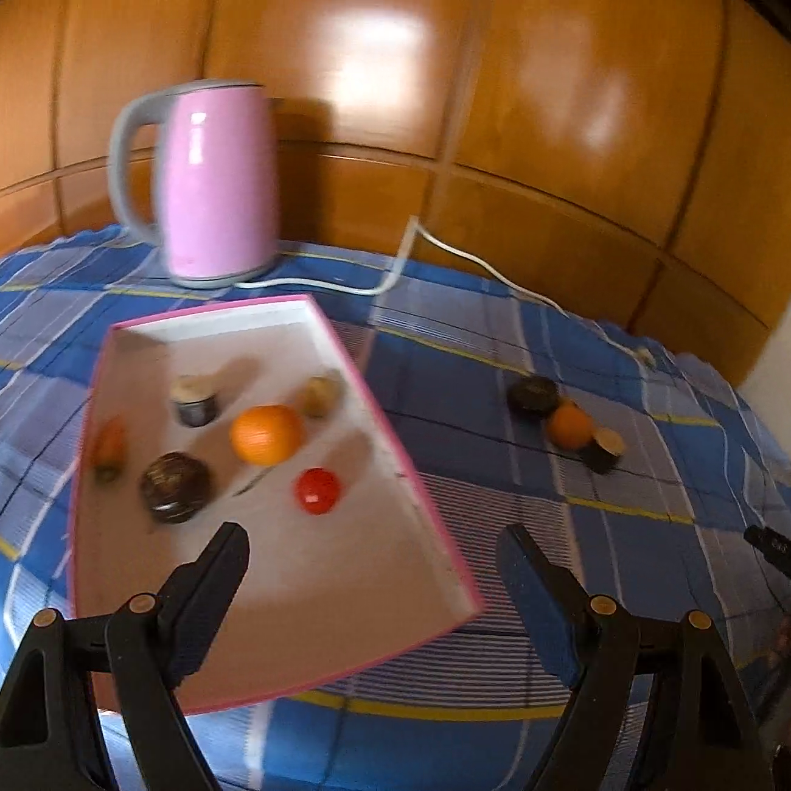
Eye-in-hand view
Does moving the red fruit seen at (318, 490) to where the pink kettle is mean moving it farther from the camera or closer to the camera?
Farther

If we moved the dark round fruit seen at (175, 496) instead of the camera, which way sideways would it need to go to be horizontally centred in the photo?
Right

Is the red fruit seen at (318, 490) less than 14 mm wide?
No

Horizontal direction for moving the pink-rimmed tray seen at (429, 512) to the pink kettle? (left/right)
Left

